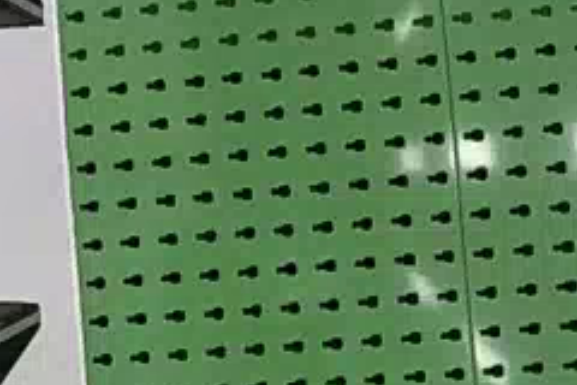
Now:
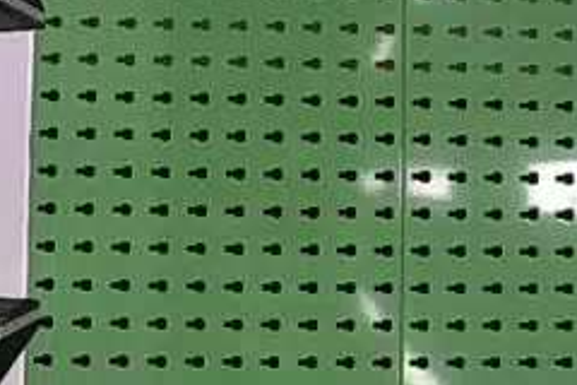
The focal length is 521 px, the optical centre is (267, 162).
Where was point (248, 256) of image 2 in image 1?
[299, 236]
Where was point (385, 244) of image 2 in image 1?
[442, 210]
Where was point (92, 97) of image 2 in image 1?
[123, 89]
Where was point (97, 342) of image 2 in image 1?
[154, 338]
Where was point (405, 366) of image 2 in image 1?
[475, 337]
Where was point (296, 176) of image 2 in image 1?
[341, 149]
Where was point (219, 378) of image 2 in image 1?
[282, 365]
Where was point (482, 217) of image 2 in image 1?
[543, 172]
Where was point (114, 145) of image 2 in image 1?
[149, 136]
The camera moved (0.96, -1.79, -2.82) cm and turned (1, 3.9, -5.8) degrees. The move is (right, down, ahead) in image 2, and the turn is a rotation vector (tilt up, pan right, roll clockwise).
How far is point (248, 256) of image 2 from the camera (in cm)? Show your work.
In image 1: (299, 236)
Lens distortion: small
Without the rotation = (299, 236) rotated by (-1, -3.9, 5.8) degrees = (255, 246)
Parallax in y = 246 - 256 = -10 px
Pixels from centre = 246 - 162 = 84 px
Depth = (focal length * move down - pixels from centre * move ahead) / parallax = (521 * (-1.79) - 84 * (-2.82)) / (-10) = (-932.59 - (-236.88)) / (-10) = -695.71 / (-10) = 69.6 cm
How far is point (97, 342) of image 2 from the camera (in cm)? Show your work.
In image 1: (154, 338)
Lens distortion: small
Without the rotation = (154, 338) rotated by (-1, -3.9, 5.8) degrees = (97, 337)
Parallax in y = 337 - 342 = -5 px, too small to triangulate
Depth: about 68.0 cm
